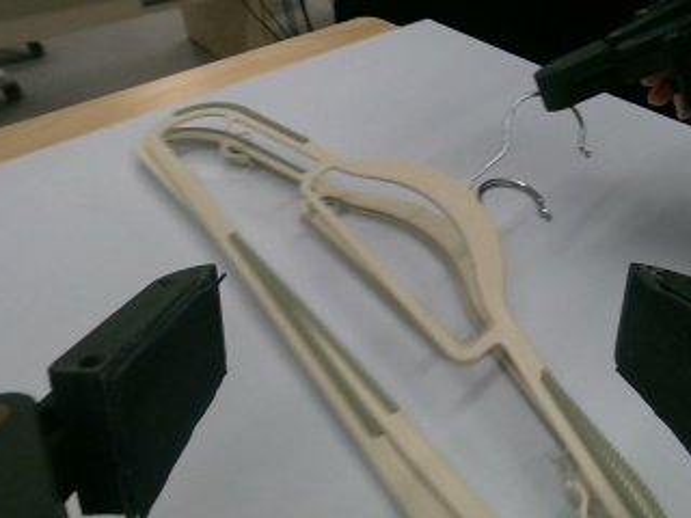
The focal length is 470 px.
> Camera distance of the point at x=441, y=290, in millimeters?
around 280 millimeters
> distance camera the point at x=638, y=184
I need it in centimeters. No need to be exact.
around 35 centimeters
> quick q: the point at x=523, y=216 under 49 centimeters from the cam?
yes
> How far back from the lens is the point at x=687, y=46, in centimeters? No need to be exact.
around 22 centimeters
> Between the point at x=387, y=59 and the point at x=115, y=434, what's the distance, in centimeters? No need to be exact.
around 50 centimeters
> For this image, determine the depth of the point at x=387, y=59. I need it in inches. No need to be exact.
around 20 inches
